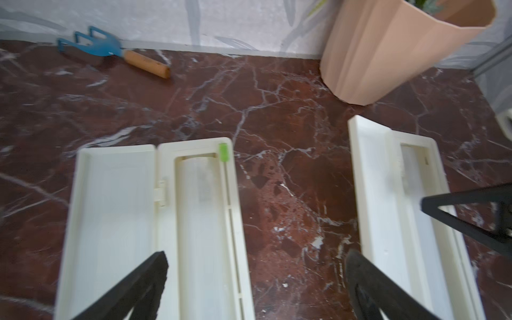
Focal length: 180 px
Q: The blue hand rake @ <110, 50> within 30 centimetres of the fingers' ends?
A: No.
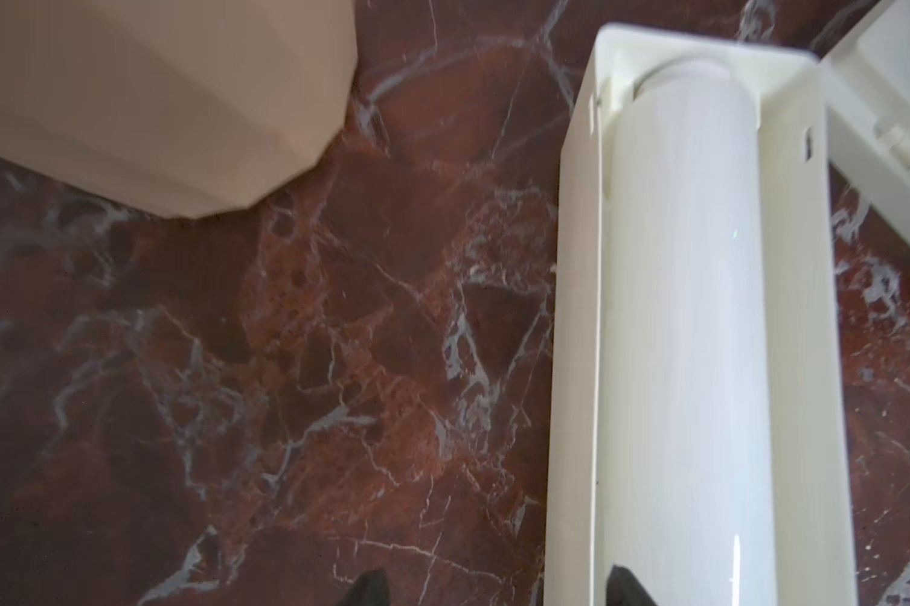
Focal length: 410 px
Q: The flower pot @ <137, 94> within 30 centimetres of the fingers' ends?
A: Yes.
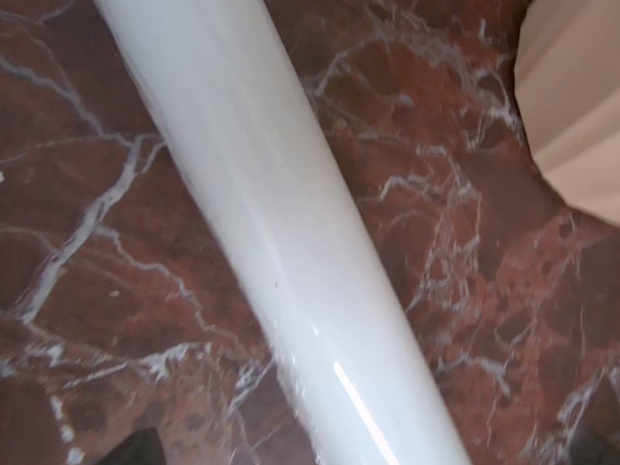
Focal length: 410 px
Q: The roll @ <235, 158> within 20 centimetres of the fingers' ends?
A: Yes.
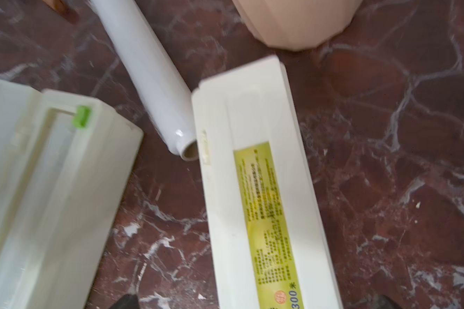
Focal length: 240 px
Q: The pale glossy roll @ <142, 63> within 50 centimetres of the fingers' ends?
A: Yes.
